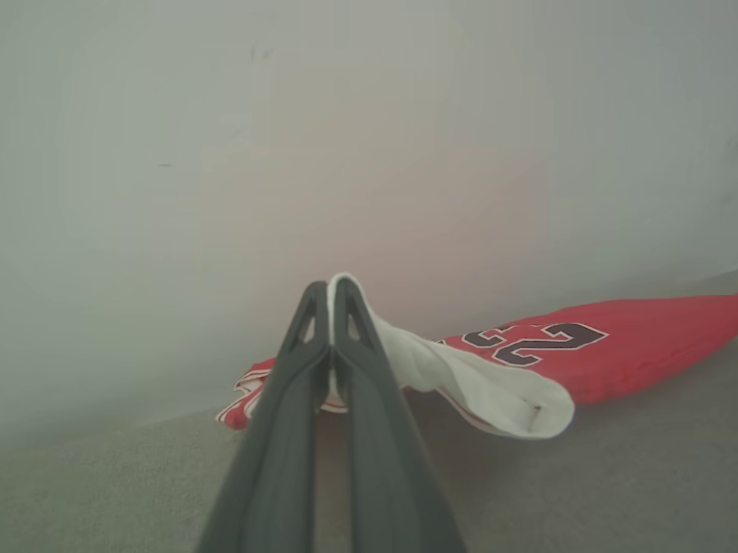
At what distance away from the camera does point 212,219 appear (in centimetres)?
40.2

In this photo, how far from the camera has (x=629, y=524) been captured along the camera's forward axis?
0.206m

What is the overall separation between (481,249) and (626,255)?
9.88 inches

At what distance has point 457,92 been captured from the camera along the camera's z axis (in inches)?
15.90

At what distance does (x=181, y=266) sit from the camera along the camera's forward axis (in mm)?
418

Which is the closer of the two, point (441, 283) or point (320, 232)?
point (320, 232)

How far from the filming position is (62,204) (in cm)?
35.6

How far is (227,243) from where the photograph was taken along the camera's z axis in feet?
1.373

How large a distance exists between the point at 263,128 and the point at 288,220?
101 millimetres

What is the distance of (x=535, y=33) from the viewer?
0.394 metres

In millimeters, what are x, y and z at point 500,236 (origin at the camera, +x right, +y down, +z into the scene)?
(173, -54, 506)

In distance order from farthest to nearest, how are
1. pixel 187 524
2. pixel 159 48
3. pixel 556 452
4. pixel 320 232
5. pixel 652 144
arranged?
1. pixel 652 144
2. pixel 320 232
3. pixel 159 48
4. pixel 556 452
5. pixel 187 524

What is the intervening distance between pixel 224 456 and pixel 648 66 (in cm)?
60.5

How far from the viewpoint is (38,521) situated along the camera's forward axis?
21.6cm

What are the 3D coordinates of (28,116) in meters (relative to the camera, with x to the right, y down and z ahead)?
(-0.312, -0.147, 0.313)

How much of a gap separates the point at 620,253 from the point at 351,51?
48.7 cm

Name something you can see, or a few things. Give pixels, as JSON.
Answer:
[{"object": "garment", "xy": [626, 346]}]

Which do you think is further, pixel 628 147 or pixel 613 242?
pixel 613 242
